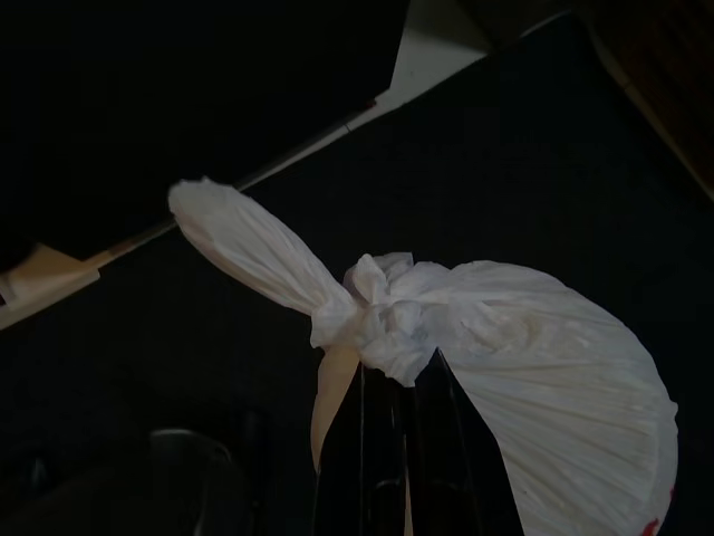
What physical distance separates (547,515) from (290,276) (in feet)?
0.304

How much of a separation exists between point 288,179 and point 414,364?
0.596m

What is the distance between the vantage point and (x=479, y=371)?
0.416 ft

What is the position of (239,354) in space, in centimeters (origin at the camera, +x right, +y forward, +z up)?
(-15.7, 60.4, -12.2)

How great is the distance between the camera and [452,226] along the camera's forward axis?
0.646 m

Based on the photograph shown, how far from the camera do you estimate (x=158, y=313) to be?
614 millimetres

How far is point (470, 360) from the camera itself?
0.127 m

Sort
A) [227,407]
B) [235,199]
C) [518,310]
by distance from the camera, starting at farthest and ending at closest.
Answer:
[227,407] > [518,310] > [235,199]

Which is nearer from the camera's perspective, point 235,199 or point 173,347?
point 235,199

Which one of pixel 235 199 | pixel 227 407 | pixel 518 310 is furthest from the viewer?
pixel 227 407

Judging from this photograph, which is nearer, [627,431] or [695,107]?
[627,431]

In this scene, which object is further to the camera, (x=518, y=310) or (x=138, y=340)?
(x=138, y=340)

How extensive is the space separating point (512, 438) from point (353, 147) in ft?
1.929

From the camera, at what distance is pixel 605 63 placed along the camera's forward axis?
2.326 feet

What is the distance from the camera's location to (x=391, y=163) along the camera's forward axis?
0.663m

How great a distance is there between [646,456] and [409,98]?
2.109 ft

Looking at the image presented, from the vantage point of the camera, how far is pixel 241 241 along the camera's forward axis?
0.102 metres

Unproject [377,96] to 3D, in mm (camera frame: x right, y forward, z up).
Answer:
(32, 685, 255)

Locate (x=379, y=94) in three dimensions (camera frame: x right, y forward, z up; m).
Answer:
(0.034, 0.641, 0.242)

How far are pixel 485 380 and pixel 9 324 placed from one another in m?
0.688

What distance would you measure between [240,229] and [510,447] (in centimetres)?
9.2

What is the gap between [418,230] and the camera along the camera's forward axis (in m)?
0.643

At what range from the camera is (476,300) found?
0.137 meters
